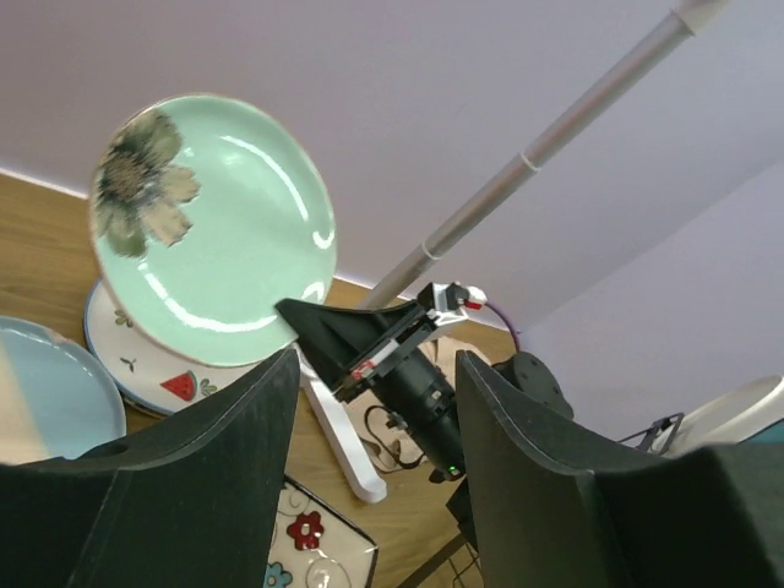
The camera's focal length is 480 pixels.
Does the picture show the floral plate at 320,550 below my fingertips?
Yes.
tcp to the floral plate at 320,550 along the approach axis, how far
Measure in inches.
1.3 in.
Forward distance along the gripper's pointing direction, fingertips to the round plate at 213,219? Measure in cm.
19.2 cm.
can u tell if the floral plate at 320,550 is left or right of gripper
Left.
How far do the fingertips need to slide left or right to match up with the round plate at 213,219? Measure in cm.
Left by 12.8 cm.
